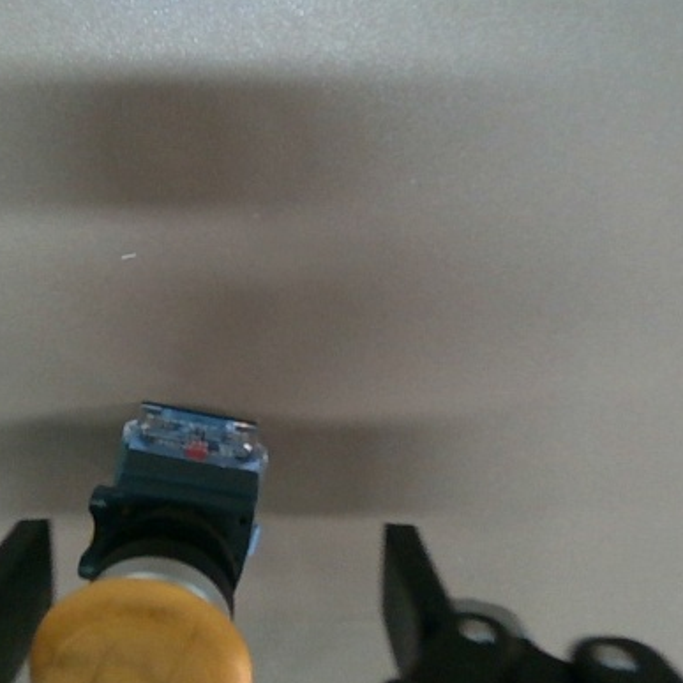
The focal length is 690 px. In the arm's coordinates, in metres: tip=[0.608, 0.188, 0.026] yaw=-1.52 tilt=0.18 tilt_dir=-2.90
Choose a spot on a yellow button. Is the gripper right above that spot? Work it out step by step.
Yellow button: at (143, 664)
Where the gripper would land: (222, 551)
Gap right in the picture ≈ -0.012 m
Gap up in the picture ≈ 0.014 m, ignoring height (the point only appears below the landing spot because of the viewpoint)
Picture right, in the arm's axes = (cos(yaw), sin(yaw)) = (cos(-1.52), sin(-1.52)) = (0.051, -0.999)
Picture up, in the arm's axes = (-sin(yaw), cos(yaw)) = (0.999, 0.051)
Move = gap right * picture right + gap up * picture up = -0.012 * (0.051, -0.999) + 0.014 * (0.999, 0.051) = (0.013, 0.013) m
New position = tip + move = (0.608, 0.188) + (0.013, 0.013) = (0.621, 0.201) m
Distance to move = sqrt(0.013^2 + 0.013^2) = 0.018 m
Lined up (within 0.02 m)? 0.018 < 0.02, so yes
